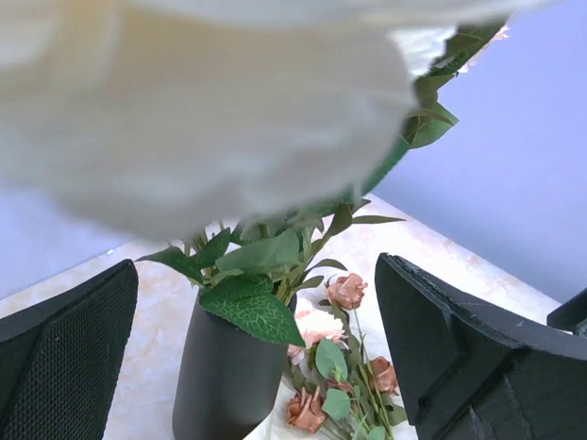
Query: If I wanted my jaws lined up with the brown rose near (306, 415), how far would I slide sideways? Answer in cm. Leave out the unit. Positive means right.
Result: 4.5
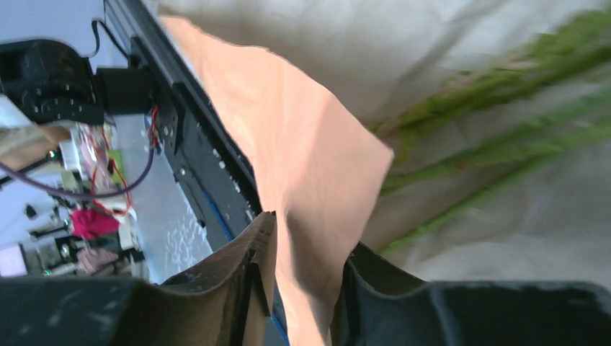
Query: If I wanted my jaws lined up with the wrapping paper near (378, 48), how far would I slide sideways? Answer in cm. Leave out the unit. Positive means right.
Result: 3.9
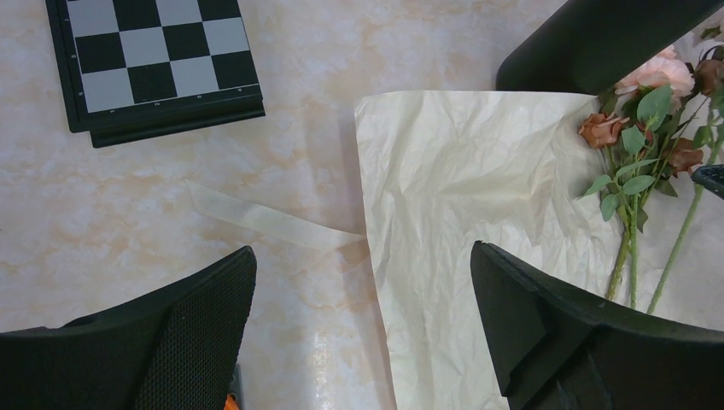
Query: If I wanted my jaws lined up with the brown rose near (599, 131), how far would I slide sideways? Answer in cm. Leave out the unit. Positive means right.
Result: 26.1
